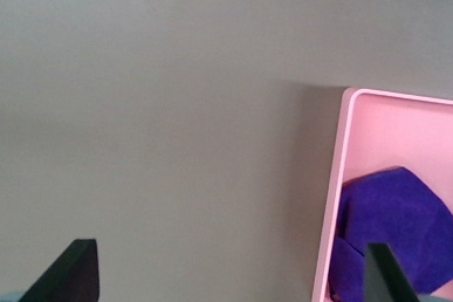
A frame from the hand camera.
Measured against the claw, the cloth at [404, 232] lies right.
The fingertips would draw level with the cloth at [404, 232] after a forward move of 37 cm.
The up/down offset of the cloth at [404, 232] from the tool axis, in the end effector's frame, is 16 cm down.
